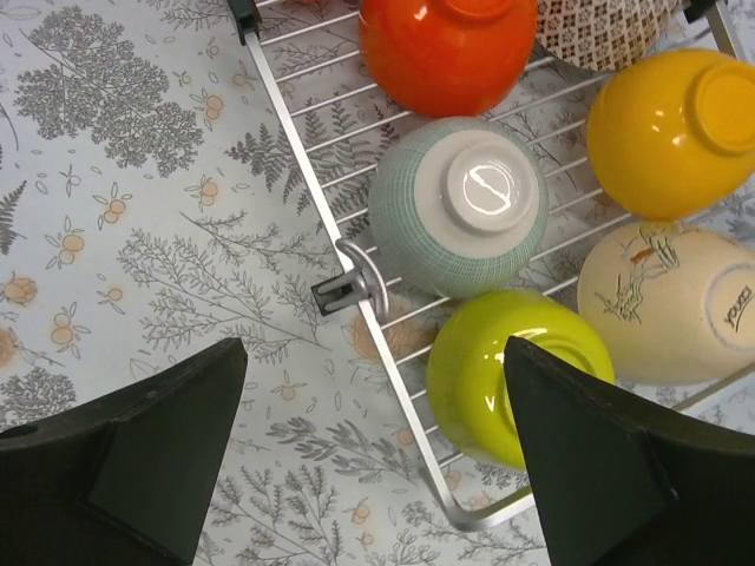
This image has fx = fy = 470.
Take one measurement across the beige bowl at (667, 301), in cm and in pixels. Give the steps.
Actual size ≈ 9.8 cm
Opposite edges: (665, 224), (665, 386)
Apparent size = 386 - 224 = 162 px
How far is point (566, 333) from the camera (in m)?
0.250
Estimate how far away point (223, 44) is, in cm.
31.9
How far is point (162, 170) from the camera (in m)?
0.310
